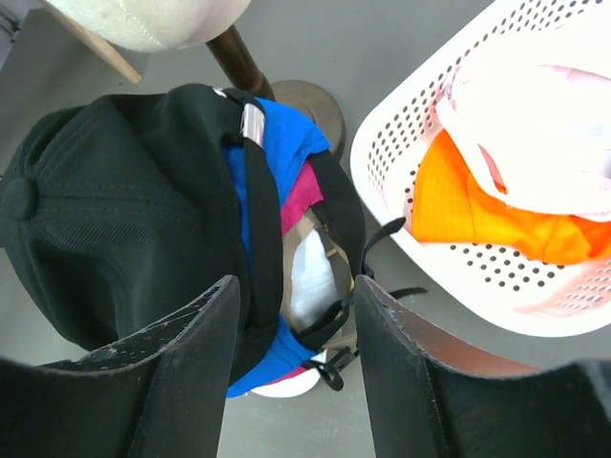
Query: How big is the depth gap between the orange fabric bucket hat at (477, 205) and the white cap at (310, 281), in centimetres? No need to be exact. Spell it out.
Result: Twelve centimetres
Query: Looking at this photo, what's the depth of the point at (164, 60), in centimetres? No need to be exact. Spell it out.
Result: Fifty-seven centimetres
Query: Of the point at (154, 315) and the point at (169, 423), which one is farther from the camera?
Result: The point at (154, 315)
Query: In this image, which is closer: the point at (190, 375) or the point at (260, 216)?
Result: The point at (190, 375)
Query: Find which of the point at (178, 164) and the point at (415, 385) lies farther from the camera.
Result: The point at (178, 164)
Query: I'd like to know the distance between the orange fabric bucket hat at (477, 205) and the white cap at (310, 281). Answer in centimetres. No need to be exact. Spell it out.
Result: Twenty centimetres
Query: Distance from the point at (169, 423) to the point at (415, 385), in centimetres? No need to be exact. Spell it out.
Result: Five centimetres
